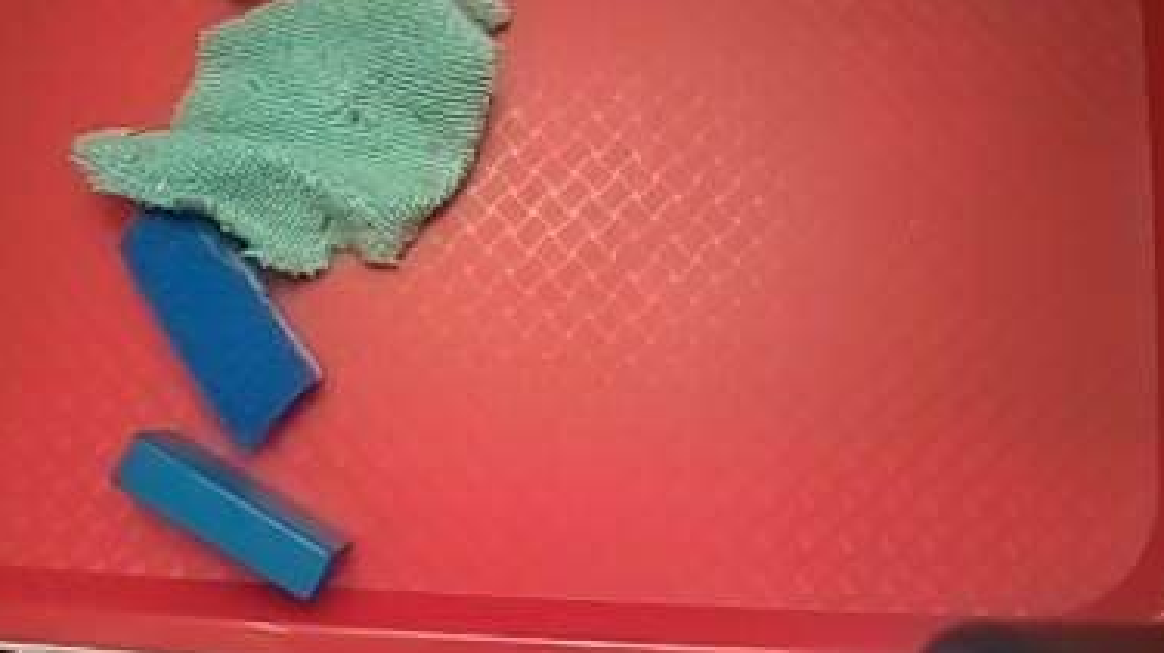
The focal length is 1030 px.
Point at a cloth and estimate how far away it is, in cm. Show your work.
Pixel: (326, 128)
Edges: (199, 47), (470, 170)
Span in pixels = sqrt((470 - 199)^2 + (170 - 47)^2) = 298 px
True span: about 8.8 cm
Distance = focal length * true span / span in pixels = 1030 * 8.8 / 298 = 30.4 cm
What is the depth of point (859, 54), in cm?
29.2
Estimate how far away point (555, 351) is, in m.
0.287
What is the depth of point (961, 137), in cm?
28.9
